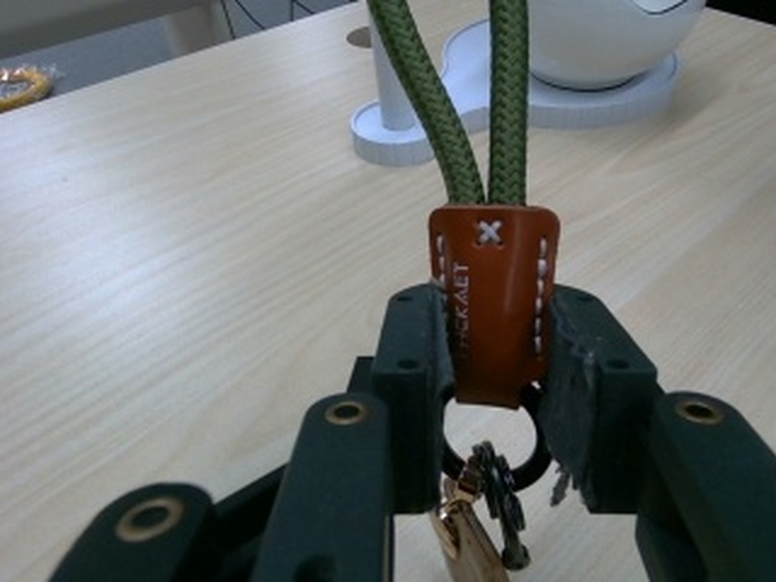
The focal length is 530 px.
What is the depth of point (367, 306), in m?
0.24
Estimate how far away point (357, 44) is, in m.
0.45
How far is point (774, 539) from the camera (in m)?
0.05
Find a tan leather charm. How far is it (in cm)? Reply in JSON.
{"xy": [493, 241], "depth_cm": 8.8}
